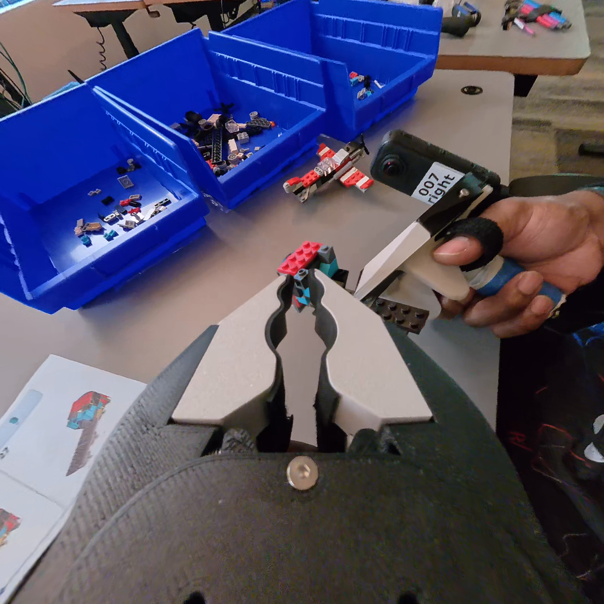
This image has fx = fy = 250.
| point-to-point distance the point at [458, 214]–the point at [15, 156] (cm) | 58 |
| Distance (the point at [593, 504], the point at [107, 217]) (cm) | 60 |
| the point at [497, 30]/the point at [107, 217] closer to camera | point at [107, 217] |
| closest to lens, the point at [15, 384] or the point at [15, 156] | point at [15, 384] |
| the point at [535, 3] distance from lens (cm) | 68 |
